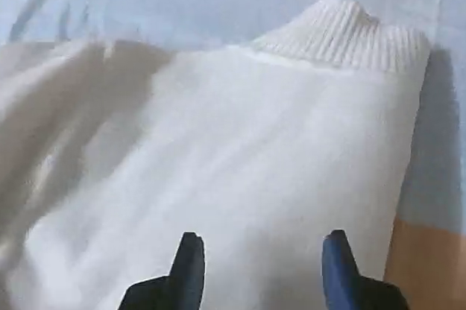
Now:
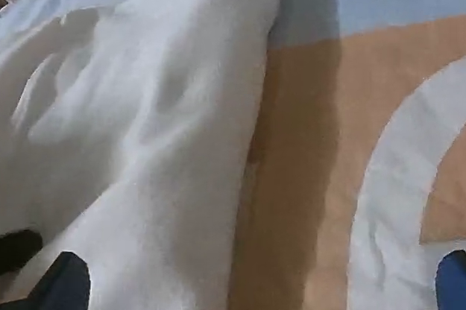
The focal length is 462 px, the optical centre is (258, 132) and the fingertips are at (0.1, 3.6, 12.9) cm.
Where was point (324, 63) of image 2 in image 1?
[442, 265]
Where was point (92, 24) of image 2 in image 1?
[149, 72]
